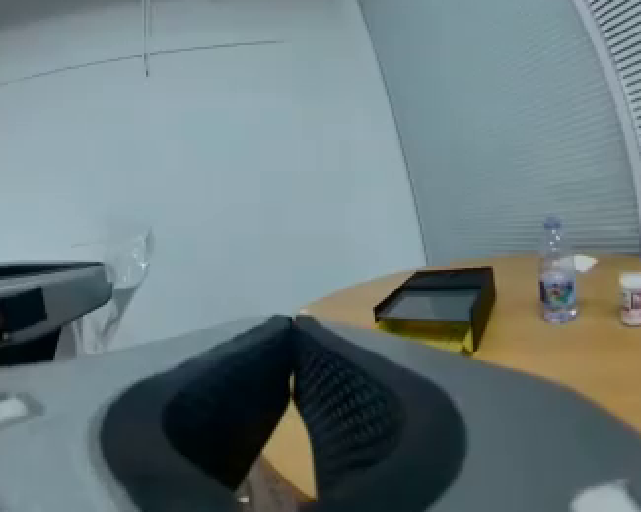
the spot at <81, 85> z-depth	1240 mm
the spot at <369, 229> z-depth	1811 mm
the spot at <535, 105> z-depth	807 mm
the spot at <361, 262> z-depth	1810 mm
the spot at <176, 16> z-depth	1348 mm
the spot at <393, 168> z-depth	1670 mm
